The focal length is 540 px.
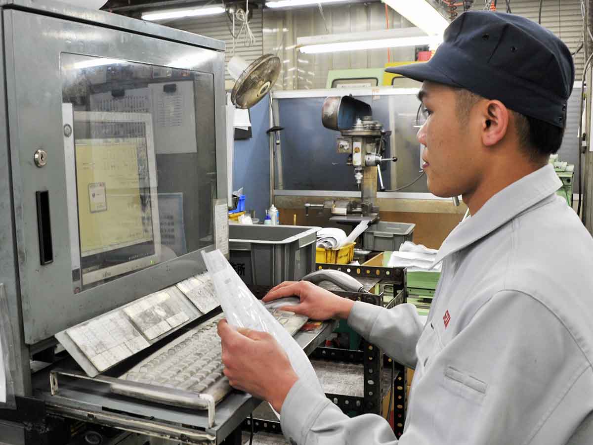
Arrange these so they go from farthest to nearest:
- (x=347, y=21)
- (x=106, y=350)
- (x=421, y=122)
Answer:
(x=347, y=21)
(x=421, y=122)
(x=106, y=350)

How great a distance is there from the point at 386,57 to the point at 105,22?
651 centimetres

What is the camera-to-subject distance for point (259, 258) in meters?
1.54

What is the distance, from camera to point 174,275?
123 cm

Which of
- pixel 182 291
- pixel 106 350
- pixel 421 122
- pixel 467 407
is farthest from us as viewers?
pixel 421 122

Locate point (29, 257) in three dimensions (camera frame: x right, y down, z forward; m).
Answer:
(-0.41, 0.05, 0.83)

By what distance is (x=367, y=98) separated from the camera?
13.2 ft

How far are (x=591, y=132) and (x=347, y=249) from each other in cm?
153

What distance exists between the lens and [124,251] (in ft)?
3.58

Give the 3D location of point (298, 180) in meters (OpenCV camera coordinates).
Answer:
(0.01, -0.33, 4.29)

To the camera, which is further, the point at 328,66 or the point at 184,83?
the point at 328,66

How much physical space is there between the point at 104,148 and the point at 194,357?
0.43 meters

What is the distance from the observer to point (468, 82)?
0.89 meters

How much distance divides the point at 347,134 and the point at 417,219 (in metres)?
0.97

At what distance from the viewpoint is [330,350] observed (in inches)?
75.1

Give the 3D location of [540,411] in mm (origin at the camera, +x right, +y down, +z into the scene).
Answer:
(332, 257, 732)

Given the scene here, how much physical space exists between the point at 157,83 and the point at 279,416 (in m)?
0.74

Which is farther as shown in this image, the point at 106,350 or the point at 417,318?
the point at 417,318

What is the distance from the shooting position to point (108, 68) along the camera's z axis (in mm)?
1007

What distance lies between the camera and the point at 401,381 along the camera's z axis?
1.97 m

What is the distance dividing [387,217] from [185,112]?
2.97m

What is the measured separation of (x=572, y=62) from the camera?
3.05 ft

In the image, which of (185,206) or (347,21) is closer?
(185,206)
